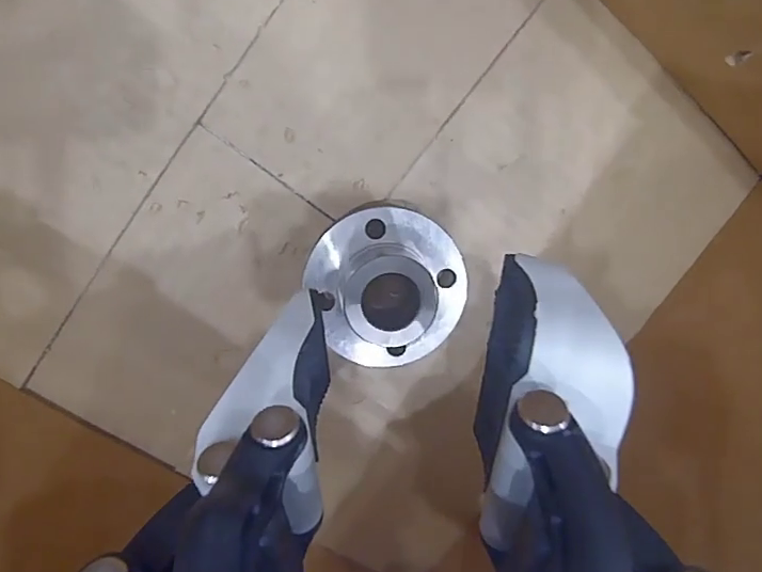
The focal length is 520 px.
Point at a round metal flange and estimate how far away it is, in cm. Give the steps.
Location: (389, 299)
Edge pixels: (357, 209), (419, 359)
Size in pixels = √((419 − 357)² + (359 − 209)²) = 162 px
Physical size ≈ 5.5 cm
Distance = focal length × physical size ÷ size in pixels = 520 × 5.5 ÷ 162 = 17.7 cm
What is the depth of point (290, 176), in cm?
16.4
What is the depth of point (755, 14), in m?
0.12
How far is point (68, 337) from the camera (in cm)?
16.7
